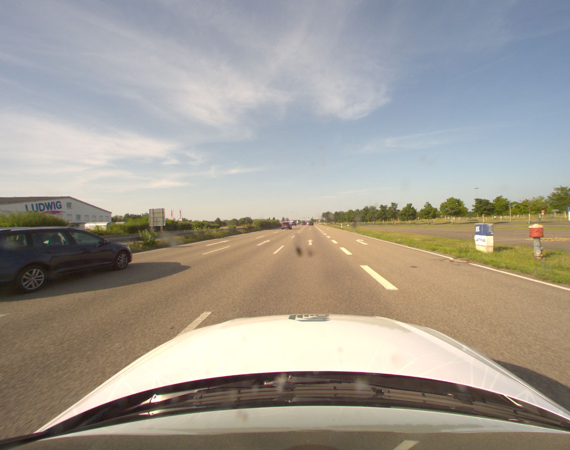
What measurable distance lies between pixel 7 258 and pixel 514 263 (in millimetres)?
13322

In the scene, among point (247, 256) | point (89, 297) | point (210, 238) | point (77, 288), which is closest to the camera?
point (89, 297)

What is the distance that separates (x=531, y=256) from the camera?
9011 mm

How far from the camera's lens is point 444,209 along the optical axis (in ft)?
205

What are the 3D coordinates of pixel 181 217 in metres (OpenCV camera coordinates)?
(-30.63, -2.32, 77.50)

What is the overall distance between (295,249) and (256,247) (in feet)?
9.76

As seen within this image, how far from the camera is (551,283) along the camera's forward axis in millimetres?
5367

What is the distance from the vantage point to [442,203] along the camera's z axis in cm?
6197

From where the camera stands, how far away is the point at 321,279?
6.52 metres

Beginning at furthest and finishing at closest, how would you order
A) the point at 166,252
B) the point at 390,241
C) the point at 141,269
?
the point at 390,241, the point at 166,252, the point at 141,269

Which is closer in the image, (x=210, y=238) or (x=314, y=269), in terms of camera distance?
(x=314, y=269)

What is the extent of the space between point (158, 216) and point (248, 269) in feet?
114

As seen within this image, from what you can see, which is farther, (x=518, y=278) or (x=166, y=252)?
(x=166, y=252)

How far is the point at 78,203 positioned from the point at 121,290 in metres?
68.4

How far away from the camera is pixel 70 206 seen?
5719 centimetres

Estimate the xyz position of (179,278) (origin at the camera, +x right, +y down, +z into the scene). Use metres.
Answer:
(-2.90, 1.47, 7.20)

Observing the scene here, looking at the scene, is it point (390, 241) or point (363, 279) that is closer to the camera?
point (363, 279)

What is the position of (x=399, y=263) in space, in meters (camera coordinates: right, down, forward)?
(4.12, 1.37, 8.62)

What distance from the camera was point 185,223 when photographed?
59505mm

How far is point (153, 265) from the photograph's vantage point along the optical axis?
9543 mm

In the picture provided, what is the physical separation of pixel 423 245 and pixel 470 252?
2.67 m

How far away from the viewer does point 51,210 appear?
5210cm

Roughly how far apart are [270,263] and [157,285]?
4004mm
